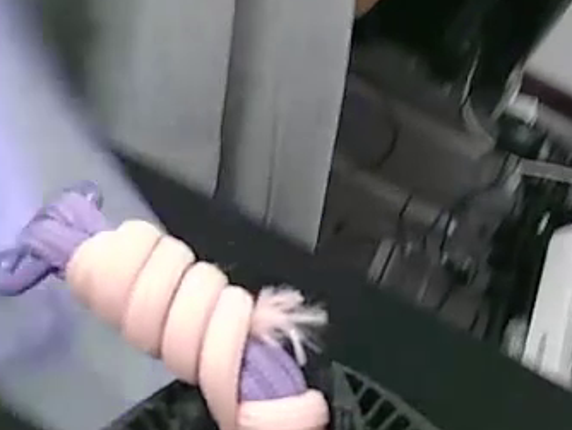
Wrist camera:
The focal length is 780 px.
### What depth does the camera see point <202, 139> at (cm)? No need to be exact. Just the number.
51

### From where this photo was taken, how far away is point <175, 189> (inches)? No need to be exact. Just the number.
16

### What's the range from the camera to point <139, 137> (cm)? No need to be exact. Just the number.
49

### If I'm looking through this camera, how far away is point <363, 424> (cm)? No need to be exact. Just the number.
11

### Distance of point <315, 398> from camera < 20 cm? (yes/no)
yes

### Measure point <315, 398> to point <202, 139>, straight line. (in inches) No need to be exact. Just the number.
16

